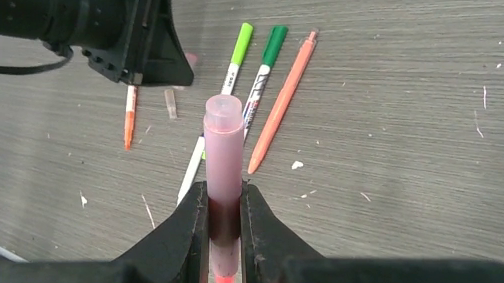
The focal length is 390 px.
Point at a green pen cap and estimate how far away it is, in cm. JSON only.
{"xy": [279, 32], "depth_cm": 37.3}
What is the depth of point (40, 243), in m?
0.51
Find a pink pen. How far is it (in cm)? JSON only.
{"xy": [224, 127], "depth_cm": 10.7}
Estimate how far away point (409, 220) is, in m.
0.30
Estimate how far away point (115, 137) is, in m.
0.47
